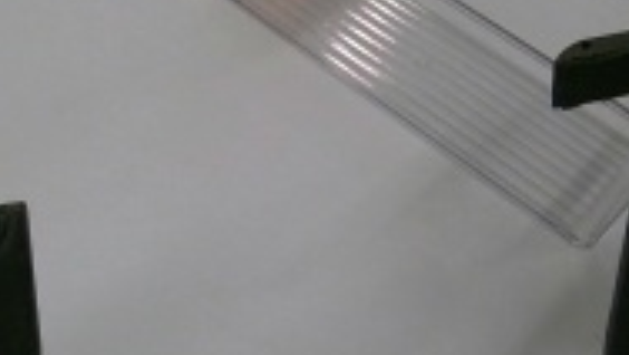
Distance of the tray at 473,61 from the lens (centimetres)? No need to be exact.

About 42 cm from the camera.

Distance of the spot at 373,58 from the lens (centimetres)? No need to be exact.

About 40 cm from the camera.

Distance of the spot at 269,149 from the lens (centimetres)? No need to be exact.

About 35 cm from the camera.

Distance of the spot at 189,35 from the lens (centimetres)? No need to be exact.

About 39 cm from the camera.

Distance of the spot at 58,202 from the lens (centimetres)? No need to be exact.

About 30 cm from the camera.

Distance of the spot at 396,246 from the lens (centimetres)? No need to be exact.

About 32 cm from the camera.

